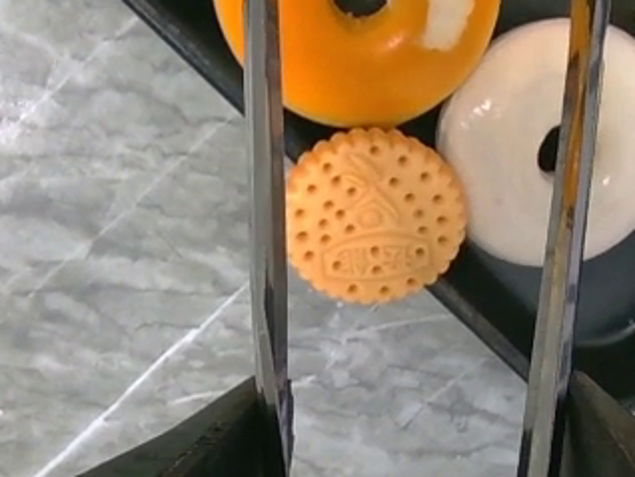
Say the depth of pixel x=598, y=406. I need it in inches.
Answer:
About 4.5in.
What distance is pixel x=182, y=268 from the camera at in inches?
Answer:
About 9.6in.
Quick check: how far is pixel x=610, y=194 from pixel x=598, y=406 in inches?
Answer:
About 4.4in.
Check whether the distance from the camera to pixel x=42, y=212 exceeds 7in. (yes/no)
Answer:
Yes.
Any idea how far pixel x=42, y=212 is from pixel x=26, y=294 in inches?
Answer:
About 1.0in.
So how far away from us is pixel x=348, y=470 in this picture in inches?
Answer:
About 10.8in.
Let me know the depth of pixel x=610, y=194. I need it in inches.
Answer:
About 8.3in.
Camera distance of pixel x=26, y=294 in inches?
Answer:
About 9.5in.
